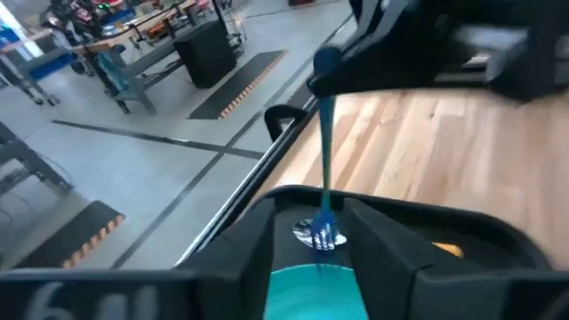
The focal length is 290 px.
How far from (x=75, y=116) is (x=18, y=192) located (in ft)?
5.369

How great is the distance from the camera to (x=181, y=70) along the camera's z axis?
402.3 centimetres

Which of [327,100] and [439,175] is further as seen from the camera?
[439,175]

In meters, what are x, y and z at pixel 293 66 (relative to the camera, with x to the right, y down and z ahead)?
(0.082, -1.053, 3.154)

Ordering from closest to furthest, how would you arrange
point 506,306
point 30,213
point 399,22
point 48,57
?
point 506,306 → point 399,22 → point 30,213 → point 48,57

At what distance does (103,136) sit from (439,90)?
3.559m

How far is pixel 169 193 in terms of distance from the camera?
2054mm

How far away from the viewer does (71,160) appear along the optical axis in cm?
294.9

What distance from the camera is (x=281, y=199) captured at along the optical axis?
448mm

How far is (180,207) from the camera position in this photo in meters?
1.908

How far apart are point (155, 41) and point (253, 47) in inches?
50.85

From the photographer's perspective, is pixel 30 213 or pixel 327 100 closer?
pixel 327 100

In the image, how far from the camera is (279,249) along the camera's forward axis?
391 mm

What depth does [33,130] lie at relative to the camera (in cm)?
401.2

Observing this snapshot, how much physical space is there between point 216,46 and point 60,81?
3.587m

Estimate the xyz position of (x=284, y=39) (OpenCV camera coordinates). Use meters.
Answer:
(-0.031, -1.672, 3.913)

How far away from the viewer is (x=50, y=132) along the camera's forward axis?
3.762 m

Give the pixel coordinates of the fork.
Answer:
(324,152)
